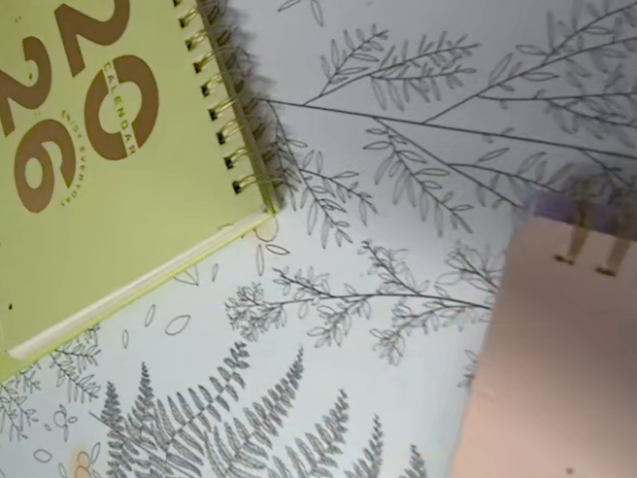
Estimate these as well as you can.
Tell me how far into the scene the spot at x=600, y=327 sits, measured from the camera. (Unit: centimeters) 15.3 cm
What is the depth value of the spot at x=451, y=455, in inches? 7.6 in
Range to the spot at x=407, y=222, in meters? 0.200 m
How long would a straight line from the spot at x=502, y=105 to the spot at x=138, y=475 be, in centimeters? 17.6 cm
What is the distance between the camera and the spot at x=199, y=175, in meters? 0.217 m
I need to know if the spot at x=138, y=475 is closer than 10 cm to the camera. no
